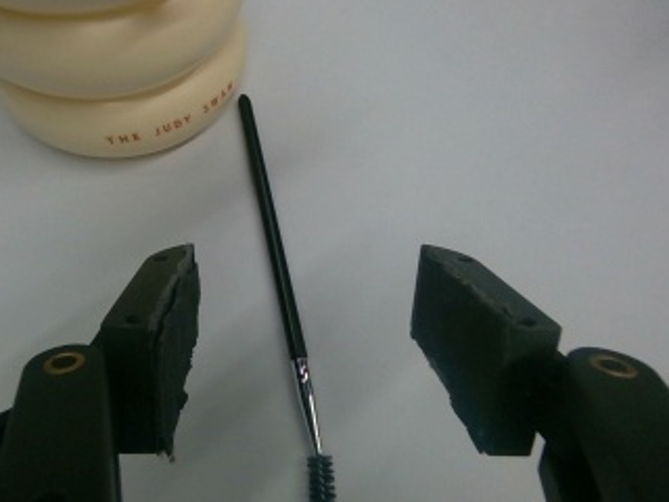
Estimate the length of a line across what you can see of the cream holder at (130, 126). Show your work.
Physical size: about 8.2 cm
Edge pixels: (21, 125), (238, 78)
Size in the image = sqrt((238 - 21)^2 + (125 - 78)^2) = 222 px
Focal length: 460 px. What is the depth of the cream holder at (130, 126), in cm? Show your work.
Distance = focal length * physical size / size in the image = 460 * 8.2 / 222 = 17.0 cm
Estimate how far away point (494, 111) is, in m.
0.20
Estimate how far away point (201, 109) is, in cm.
16.8
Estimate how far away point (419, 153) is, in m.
0.19
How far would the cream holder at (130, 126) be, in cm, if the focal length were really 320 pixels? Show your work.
Distance = focal length * physical size / size in the image = 320 * 8.2 / 222 = 11.8 cm
